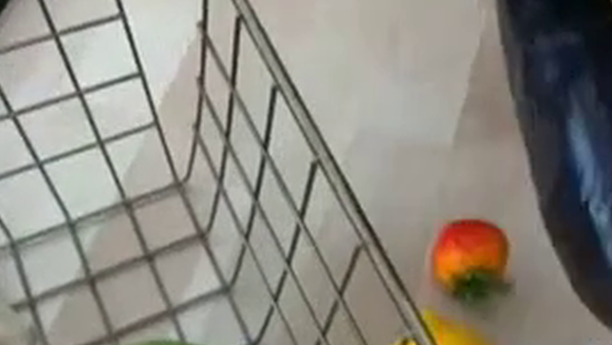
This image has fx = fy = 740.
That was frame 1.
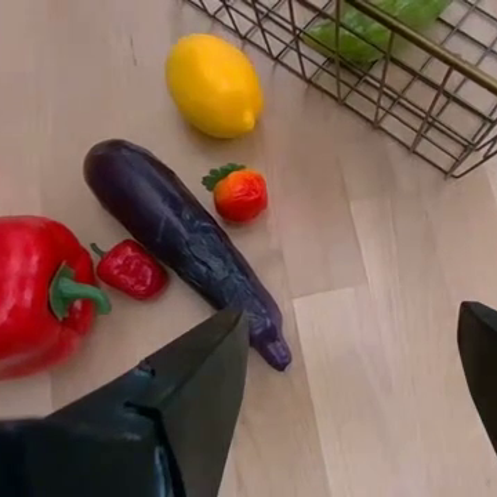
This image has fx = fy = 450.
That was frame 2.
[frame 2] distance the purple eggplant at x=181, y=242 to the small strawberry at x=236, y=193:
4.3 centimetres
